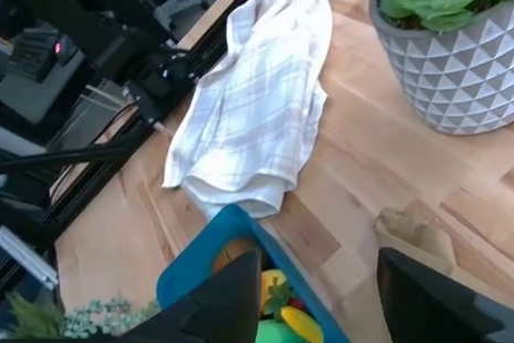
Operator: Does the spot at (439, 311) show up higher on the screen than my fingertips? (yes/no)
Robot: No.
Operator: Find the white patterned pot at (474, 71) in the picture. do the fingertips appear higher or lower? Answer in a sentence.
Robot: The fingertips are lower in the picture.
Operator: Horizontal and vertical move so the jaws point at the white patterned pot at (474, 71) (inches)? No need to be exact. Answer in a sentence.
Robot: To center the white patterned pot at (474, 71) on the tool axis, the gripper moves 5 inches right and 2 inches up.
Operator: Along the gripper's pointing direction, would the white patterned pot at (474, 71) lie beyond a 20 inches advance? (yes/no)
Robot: No
